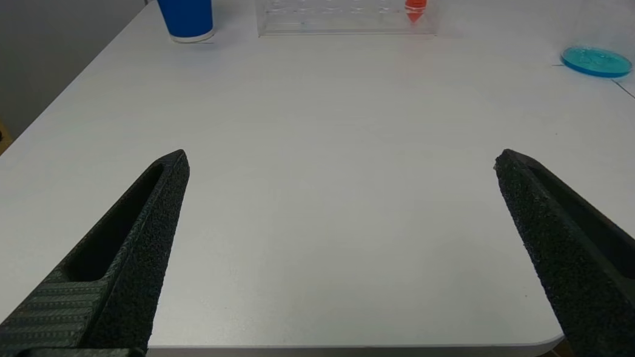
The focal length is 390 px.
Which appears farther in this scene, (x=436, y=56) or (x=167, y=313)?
(x=436, y=56)

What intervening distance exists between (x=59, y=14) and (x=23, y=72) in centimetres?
18.5

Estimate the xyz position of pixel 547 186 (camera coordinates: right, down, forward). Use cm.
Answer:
(6.0, 0.2, 10.3)

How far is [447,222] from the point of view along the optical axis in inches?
10.89

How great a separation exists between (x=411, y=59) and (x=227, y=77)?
8.69 inches

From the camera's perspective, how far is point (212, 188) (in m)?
0.304

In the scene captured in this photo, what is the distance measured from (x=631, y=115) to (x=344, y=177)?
0.296 meters

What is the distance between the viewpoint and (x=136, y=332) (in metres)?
0.084

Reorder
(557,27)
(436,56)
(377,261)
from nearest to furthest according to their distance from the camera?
(377,261)
(436,56)
(557,27)

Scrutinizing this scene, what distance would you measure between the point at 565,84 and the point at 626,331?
433 millimetres

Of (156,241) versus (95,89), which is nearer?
(156,241)

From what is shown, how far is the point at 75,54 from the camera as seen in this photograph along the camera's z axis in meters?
0.774

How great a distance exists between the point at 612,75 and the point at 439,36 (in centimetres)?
20.2

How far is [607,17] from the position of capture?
409mm

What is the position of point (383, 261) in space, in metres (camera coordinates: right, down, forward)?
(0.042, 0.053, 0.253)

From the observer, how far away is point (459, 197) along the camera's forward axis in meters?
0.295

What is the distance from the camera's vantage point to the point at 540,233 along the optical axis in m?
0.100

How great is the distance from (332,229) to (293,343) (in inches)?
3.34

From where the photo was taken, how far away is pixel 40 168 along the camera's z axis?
0.323m

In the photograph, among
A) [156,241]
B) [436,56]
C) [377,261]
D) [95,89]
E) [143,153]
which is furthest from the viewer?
[436,56]

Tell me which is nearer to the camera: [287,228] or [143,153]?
[287,228]

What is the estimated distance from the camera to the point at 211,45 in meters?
0.507

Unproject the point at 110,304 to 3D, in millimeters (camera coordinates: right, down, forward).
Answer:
(-39, 23, 72)
